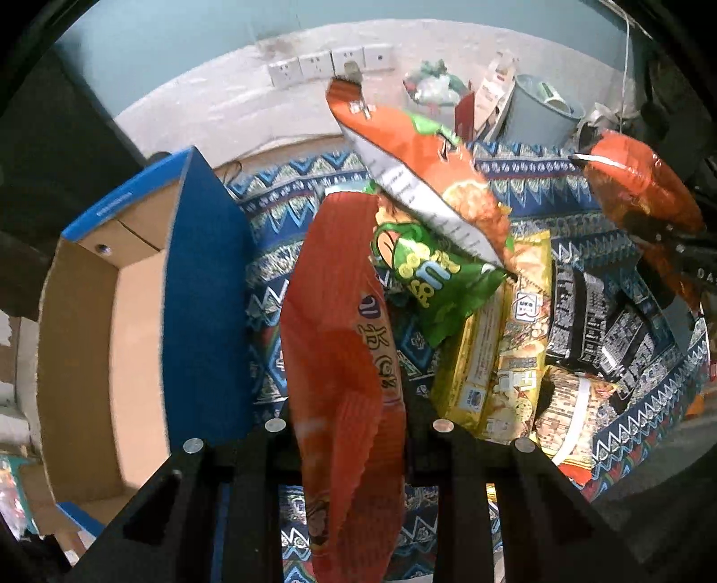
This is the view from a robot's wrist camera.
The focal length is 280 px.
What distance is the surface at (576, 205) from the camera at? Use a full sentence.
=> The surface at (576, 205) lies at roughly 9.5 inches from the camera.
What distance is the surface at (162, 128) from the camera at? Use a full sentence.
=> The surface at (162, 128) lies at roughly 21.7 inches from the camera.
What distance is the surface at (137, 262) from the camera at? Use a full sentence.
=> The surface at (137, 262) lies at roughly 10.4 inches from the camera.
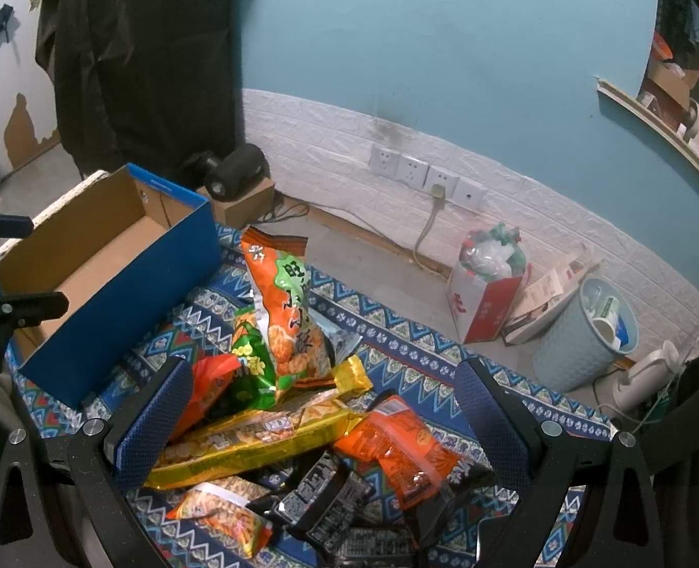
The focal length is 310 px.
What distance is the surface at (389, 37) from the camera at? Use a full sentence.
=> The surface at (389, 37) lies at roughly 23.1 inches from the camera.
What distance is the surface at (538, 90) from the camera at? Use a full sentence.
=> The surface at (538, 90) lies at roughly 20.1 inches from the camera.
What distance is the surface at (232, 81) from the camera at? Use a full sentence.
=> The surface at (232, 81) lies at roughly 32.7 inches from the camera.
